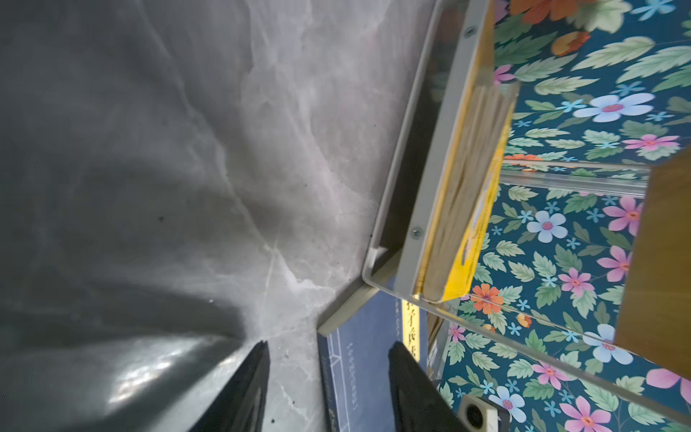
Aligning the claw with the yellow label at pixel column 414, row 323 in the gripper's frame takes 7.2 cm to the right and 8.9 cm down.
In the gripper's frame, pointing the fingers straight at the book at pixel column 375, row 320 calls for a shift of 2.8 cm to the right and 4.4 cm down.
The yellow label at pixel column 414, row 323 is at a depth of 21.6 cm.
